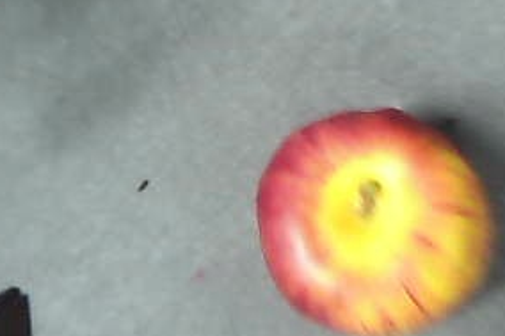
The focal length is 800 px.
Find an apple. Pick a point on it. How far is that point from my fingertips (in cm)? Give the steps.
Where the fingertips would meet: at (310, 311), depth ≈ 12.3 cm
Apple: at (374, 221), depth ≈ 23.5 cm
Ahead = object depth - fingertip depth = 23.5 - 12.3 = 11.2 cm
Right of the fingertips ≈ 2.0 cm
Down from the fingertips ≈ 0.1 cm
Total distance = √(ahead² + right² + down²) = √(11.2² + 2.0² + 0.1²) = 11.4 cm
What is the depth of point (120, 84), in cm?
33.4
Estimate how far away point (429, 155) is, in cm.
23.8
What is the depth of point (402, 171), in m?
0.237
